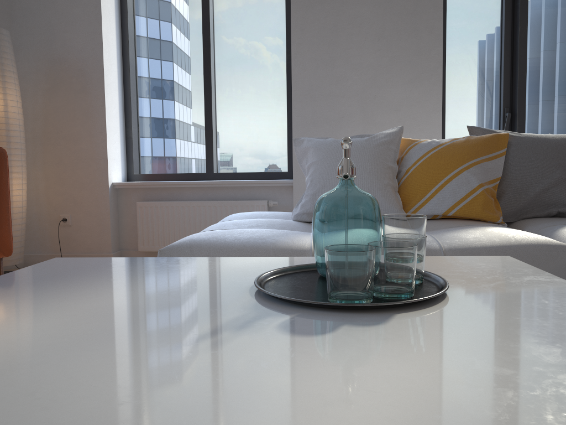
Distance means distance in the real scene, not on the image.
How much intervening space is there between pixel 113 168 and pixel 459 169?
2.45 meters

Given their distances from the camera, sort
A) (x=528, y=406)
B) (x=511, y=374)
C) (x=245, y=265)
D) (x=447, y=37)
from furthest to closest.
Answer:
(x=447, y=37)
(x=245, y=265)
(x=511, y=374)
(x=528, y=406)

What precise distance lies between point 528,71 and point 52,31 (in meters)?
3.44

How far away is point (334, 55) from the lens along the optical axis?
3.28 m

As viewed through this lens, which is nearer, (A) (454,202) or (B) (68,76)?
(A) (454,202)

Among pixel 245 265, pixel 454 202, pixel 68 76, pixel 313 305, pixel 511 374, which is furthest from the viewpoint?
pixel 68 76

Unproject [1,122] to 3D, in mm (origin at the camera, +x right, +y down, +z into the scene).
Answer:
(-1685, -542, 2938)

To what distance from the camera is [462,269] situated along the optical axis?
0.99 m

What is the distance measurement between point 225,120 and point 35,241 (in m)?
1.65

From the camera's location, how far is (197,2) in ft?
12.4

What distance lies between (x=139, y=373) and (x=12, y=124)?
3.00m

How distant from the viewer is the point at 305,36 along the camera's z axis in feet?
10.8

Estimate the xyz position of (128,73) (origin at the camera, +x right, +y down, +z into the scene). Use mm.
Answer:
(-1175, -1053, 3727)

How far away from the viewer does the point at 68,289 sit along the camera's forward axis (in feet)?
2.83

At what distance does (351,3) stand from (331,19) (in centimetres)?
17

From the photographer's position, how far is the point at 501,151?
219 centimetres

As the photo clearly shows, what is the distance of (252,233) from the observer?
1.74m

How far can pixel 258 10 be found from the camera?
3.75m

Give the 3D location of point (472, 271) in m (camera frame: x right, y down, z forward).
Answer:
(0.37, 0.12, 0.96)

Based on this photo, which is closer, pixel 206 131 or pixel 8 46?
pixel 8 46

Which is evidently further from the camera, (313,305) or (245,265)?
(245,265)

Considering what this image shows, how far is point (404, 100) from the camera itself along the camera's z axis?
328 centimetres

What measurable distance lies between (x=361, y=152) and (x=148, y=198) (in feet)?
6.37
